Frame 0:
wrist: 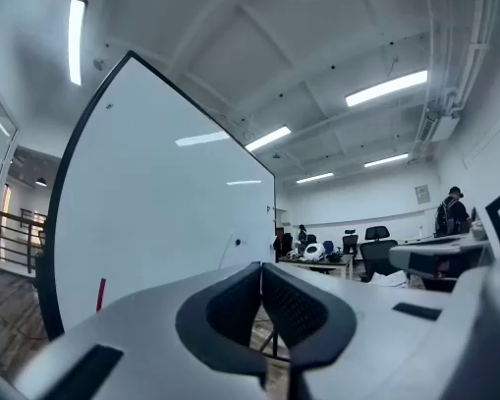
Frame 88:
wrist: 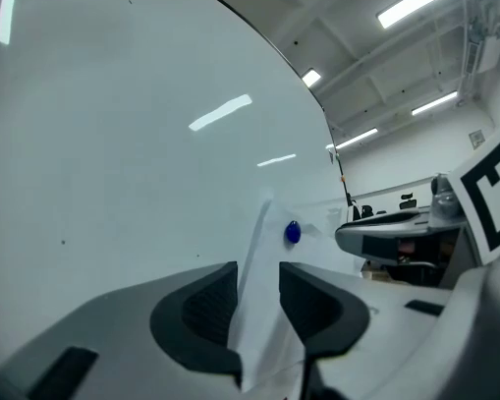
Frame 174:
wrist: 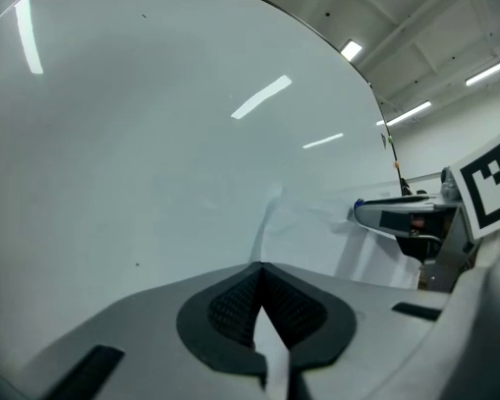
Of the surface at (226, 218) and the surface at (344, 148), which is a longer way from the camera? Of the two, the surface at (226, 218) and the surface at (344, 148), the farther is the surface at (344, 148).
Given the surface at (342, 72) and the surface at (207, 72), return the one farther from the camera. Of the surface at (342, 72) and the surface at (207, 72), the more distant from the viewpoint is the surface at (342, 72).
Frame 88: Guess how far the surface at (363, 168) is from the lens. Along the camera's viewing axis, the surface at (363, 168) is 4.54m out.
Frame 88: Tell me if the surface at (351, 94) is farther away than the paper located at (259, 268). Yes
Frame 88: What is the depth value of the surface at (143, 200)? In camera coordinates, the surface at (143, 200) has a depth of 0.08m.
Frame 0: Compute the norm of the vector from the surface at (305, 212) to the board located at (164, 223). The Euclidean distance from the surface at (305, 212) to the board located at (164, 223) measures 6.63m.
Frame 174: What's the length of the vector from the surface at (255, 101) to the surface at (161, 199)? Measured point to point, the surface at (255, 101) and the surface at (161, 199) are 0.12m apart.
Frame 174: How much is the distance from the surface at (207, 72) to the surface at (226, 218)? In the real scene, the surface at (207, 72) and the surface at (226, 218) are separated by 0.13m, point to point.
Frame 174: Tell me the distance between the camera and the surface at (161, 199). As far as I can tell, the surface at (161, 199) is 0.08m from the camera.
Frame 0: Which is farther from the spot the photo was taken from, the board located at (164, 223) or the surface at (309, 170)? Measured from the camera, the farther of the board located at (164, 223) and the surface at (309, 170) is the surface at (309, 170).
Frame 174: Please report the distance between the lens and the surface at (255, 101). The camera is separated from the surface at (255, 101) by 0.13m.
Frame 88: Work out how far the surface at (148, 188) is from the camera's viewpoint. The surface at (148, 188) is at a depth of 0.08m.
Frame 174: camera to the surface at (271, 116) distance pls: The surface at (271, 116) is at a depth of 0.13m.
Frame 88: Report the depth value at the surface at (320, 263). The camera sees the surface at (320, 263) at a depth of 0.24m.
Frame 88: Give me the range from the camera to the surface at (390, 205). The distance from the camera to the surface at (390, 205) comes out to 3.92m.
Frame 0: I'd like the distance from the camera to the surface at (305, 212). The image puts the surface at (305, 212) at a depth of 6.41m.
